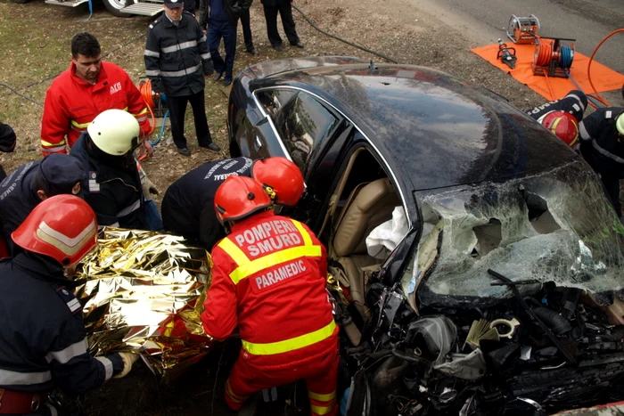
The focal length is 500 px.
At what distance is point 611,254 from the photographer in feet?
9.09

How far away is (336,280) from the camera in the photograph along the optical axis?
10.4 feet

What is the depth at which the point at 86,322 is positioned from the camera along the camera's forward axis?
2672 millimetres

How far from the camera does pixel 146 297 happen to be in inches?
109

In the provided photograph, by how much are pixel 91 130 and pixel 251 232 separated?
1.43 metres

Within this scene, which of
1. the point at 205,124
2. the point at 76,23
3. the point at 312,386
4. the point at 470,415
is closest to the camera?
the point at 470,415

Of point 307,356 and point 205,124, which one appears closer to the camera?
point 307,356

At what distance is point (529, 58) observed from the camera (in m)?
7.63

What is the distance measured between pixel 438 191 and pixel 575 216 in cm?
84

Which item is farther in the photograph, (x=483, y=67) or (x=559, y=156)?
(x=483, y=67)

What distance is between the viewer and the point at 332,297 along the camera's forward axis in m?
3.03

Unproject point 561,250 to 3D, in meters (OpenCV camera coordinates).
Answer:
(1.32, 0.23, 2.64)

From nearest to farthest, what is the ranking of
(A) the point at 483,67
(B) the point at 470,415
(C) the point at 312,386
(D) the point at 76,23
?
1. (B) the point at 470,415
2. (C) the point at 312,386
3. (A) the point at 483,67
4. (D) the point at 76,23

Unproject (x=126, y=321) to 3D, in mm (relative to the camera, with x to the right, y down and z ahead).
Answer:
(-1002, 610, 2684)

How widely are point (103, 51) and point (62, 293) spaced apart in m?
6.75

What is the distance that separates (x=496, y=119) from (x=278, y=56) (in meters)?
5.27

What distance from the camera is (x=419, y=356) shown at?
234 centimetres

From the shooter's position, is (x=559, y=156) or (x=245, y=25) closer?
(x=559, y=156)

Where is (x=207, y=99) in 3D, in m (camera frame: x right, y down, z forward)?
(-1.41, -1.47, 6.72)

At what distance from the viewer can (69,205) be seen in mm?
2303

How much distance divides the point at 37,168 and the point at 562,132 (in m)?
3.92

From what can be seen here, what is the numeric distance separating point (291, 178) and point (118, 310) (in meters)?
1.21

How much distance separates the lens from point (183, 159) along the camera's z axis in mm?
5602
